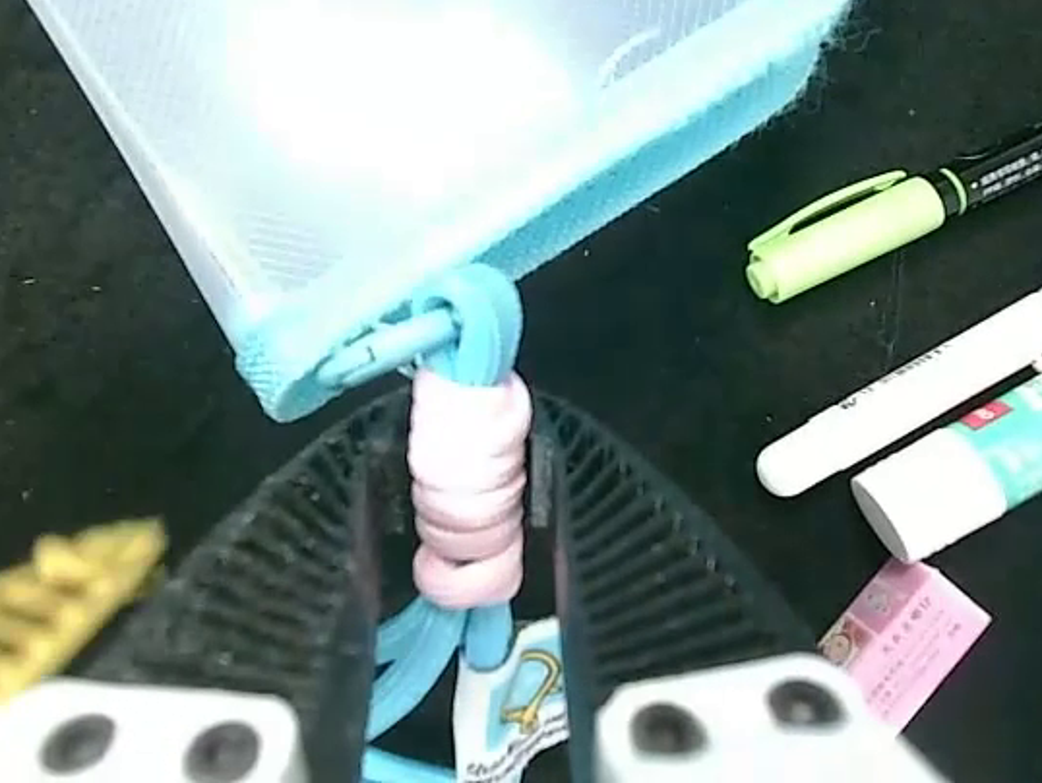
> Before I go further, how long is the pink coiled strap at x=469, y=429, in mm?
~32mm
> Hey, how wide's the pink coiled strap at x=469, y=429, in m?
~0.015m
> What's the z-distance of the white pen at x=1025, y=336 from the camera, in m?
~0.189m
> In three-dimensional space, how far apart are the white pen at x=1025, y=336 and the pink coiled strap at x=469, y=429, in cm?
~13.6cm
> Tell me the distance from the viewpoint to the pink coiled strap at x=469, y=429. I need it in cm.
~11.4cm
